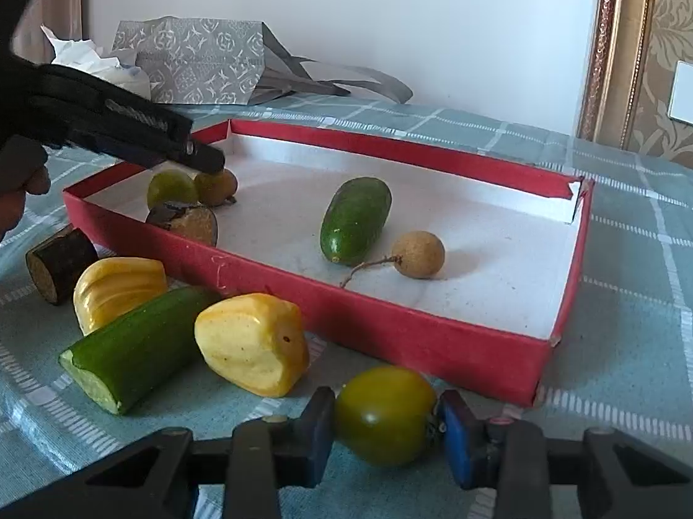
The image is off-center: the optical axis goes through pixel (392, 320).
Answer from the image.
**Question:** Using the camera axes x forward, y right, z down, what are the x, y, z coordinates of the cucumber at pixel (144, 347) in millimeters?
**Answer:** (157, -91, 23)

